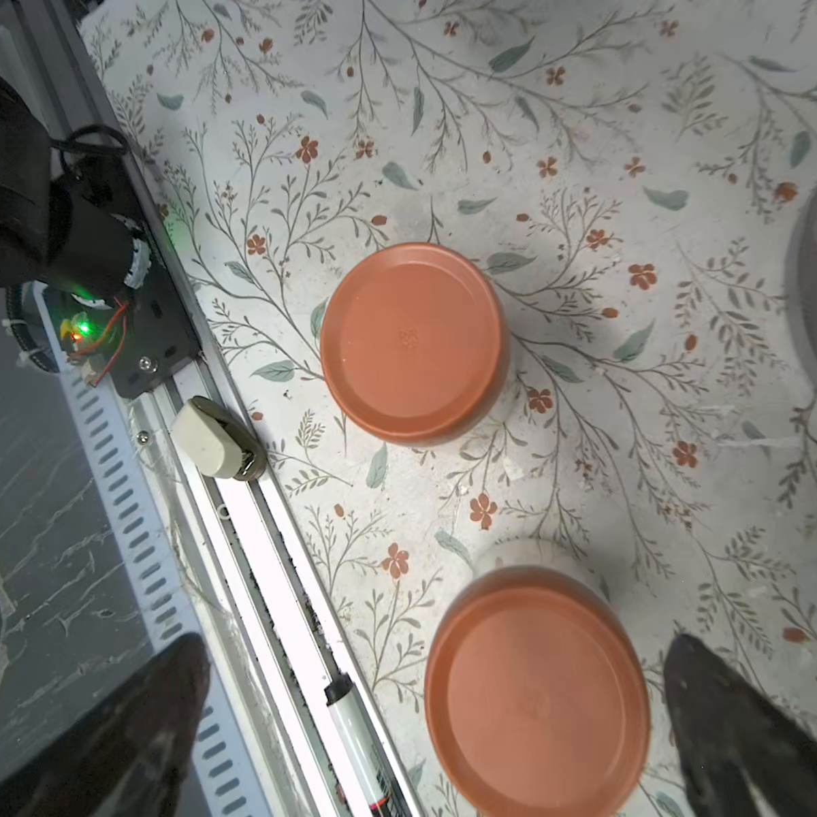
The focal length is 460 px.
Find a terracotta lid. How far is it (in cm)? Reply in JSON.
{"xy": [414, 333], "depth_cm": 19.5}
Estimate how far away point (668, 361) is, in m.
0.280
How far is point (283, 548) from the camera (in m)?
0.313
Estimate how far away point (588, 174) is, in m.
0.304
